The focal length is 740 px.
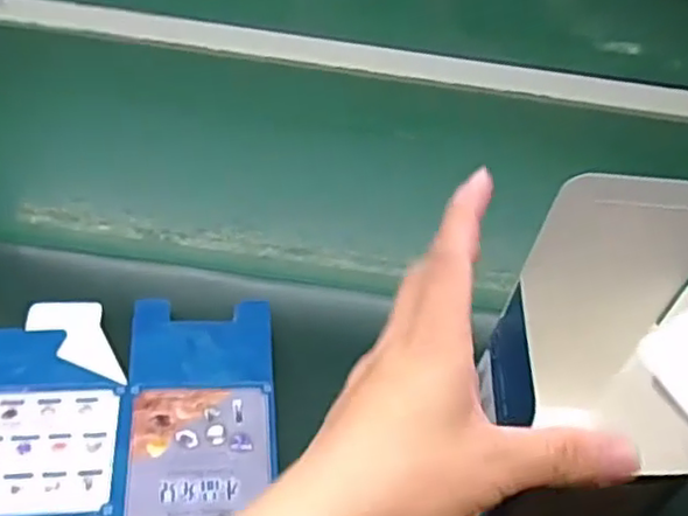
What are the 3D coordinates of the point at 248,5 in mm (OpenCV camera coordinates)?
(-94, -248, 722)

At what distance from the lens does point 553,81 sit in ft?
2.10

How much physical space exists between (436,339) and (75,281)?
275 mm

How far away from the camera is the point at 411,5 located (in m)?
0.75

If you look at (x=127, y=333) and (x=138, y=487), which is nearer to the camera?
(x=138, y=487)

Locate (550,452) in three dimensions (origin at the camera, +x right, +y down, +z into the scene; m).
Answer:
(0.069, 0.065, 0.250)

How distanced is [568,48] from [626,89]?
1.007ft

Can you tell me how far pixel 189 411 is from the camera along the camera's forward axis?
40.4 cm

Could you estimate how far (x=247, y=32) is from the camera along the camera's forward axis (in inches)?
25.30

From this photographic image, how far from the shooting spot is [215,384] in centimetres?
41.6

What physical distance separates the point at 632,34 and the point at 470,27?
19.7 centimetres

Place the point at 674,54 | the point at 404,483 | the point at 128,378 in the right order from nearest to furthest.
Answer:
the point at 404,483 < the point at 128,378 < the point at 674,54

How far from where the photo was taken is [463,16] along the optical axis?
37.15 inches

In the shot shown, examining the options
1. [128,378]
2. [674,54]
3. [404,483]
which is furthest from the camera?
[674,54]

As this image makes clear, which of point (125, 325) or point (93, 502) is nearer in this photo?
point (93, 502)

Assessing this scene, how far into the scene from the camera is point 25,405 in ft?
1.29

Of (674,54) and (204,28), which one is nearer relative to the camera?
(204,28)

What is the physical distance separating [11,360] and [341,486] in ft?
0.82

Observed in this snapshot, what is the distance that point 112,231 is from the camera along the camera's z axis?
49.7 cm

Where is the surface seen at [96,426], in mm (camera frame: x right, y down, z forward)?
(-130, 88, 390)

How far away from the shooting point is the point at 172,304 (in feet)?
1.46

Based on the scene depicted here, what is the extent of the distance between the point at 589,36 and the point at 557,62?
48mm

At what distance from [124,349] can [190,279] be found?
0.203 feet
